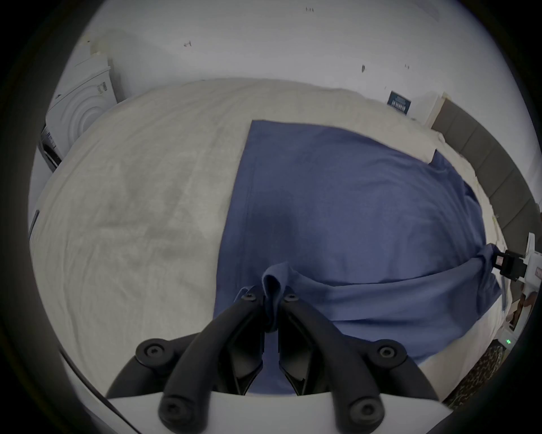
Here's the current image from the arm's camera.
| depth excess of the spot at x=237, y=114 over the spot at x=150, y=149 | 7 cm. |
| the spot at x=219, y=190 z-depth | 17 cm. |
| camera depth of the spot at x=286, y=111 | 30 cm. |
| proximity winner the spot at x=318, y=217 vs the spot at x=162, y=165 | The spot at x=318, y=217. |
| distance the spot at x=237, y=114 to the spot at x=162, y=165 | 18 cm. |
| camera depth of the spot at x=139, y=289 | 10 cm. |
